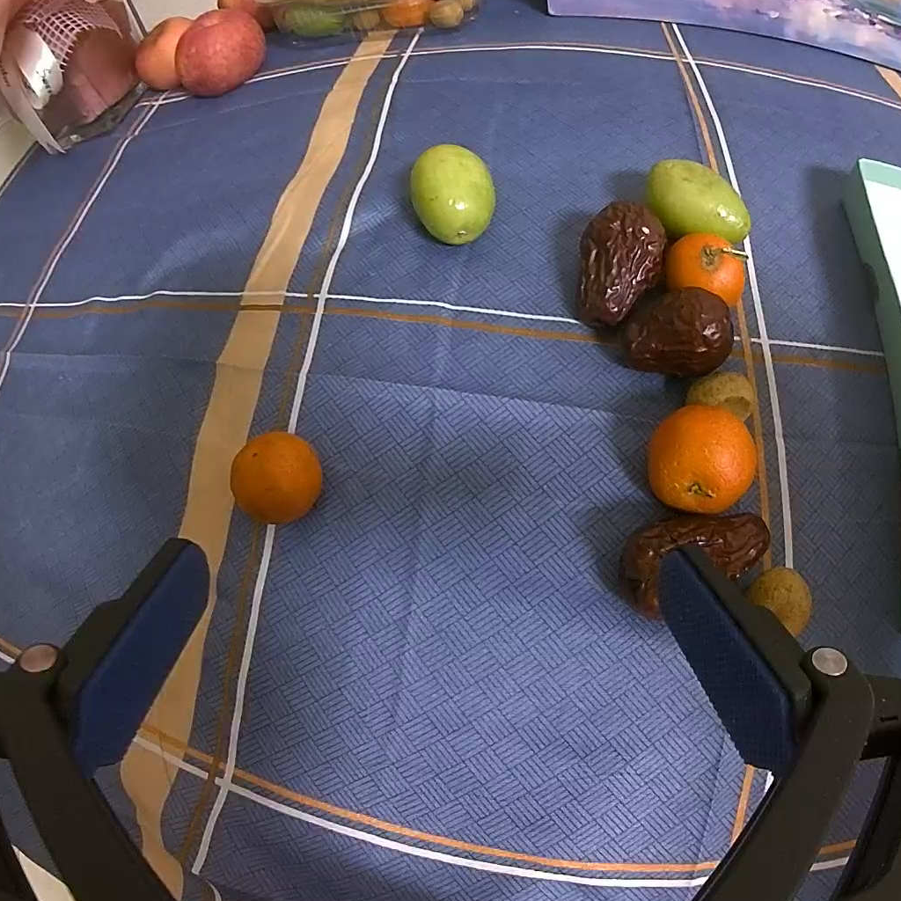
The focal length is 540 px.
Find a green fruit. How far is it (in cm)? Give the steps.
Pixel: (451, 184)
Opposite edges: (411, 194), (494, 194)
Span in pixels = 494 - 411 = 83 px
Physical span ≈ 3.8 cm
Distance from the camera = focal length × physical span / span in pixels = 540 × 3.8 / 83 = 24.7 cm
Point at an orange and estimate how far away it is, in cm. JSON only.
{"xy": [700, 446], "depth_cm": 15.6}
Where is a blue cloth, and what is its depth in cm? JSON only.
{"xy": [461, 728], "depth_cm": 15.8}
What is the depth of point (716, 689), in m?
0.074
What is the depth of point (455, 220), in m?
0.229
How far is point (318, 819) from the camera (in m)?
0.147
